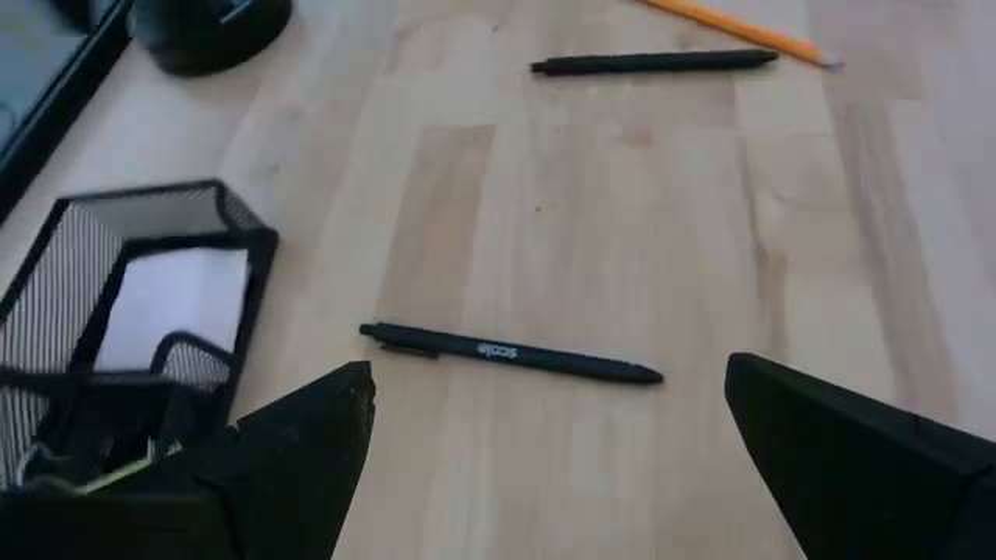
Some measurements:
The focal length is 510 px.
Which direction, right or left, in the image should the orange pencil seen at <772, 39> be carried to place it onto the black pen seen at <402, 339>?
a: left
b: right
a: left

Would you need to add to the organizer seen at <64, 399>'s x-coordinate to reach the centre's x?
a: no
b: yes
b: yes

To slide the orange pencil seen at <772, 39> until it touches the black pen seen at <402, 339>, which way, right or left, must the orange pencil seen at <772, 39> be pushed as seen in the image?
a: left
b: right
a: left

